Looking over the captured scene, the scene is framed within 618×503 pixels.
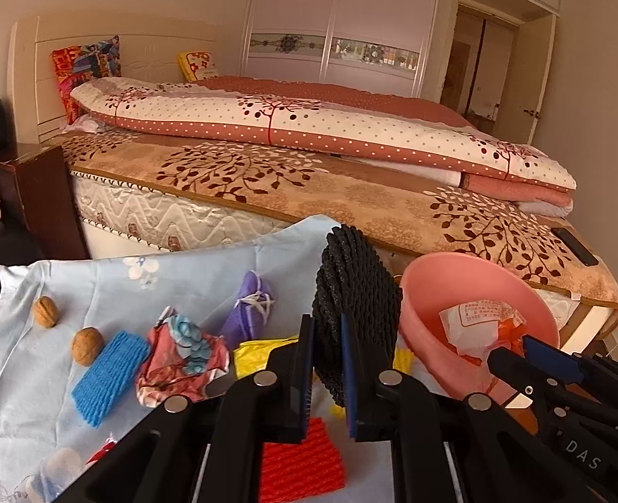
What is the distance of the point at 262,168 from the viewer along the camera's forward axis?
61.2cm

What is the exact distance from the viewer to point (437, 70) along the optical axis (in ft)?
7.468

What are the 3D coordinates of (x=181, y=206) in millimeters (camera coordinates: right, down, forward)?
(-286, -98, 601)

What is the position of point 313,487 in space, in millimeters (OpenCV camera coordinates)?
(0, 158, 148)

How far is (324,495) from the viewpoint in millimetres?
154

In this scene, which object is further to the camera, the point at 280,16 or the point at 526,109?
the point at 280,16

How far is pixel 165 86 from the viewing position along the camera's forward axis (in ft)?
3.726

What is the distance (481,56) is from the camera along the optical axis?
2394 millimetres

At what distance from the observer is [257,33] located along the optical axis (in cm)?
225.9

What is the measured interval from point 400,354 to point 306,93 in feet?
4.634

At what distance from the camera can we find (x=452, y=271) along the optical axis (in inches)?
15.35

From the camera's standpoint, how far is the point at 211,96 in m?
0.769

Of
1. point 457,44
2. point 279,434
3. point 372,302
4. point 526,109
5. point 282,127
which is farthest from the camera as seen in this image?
point 457,44

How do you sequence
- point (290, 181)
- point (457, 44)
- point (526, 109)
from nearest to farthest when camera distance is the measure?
1. point (290, 181)
2. point (526, 109)
3. point (457, 44)

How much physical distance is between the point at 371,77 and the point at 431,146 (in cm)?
209.0

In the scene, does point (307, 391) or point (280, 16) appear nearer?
point (307, 391)

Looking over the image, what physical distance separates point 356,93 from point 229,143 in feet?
3.371

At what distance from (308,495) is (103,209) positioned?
0.845 metres

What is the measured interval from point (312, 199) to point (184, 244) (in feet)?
1.090

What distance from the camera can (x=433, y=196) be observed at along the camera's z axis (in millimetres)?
583

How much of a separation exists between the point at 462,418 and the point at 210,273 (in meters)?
0.314

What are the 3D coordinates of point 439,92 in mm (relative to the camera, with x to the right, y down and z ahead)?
(1356, -1677, 2519)
